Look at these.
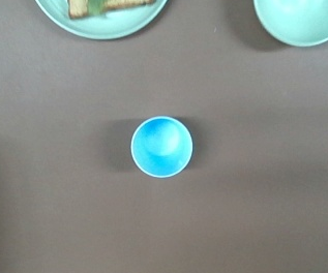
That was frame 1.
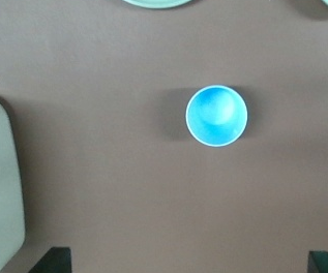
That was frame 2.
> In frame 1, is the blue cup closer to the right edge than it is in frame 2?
no
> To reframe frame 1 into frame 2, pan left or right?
left
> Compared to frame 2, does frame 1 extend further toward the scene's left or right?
right
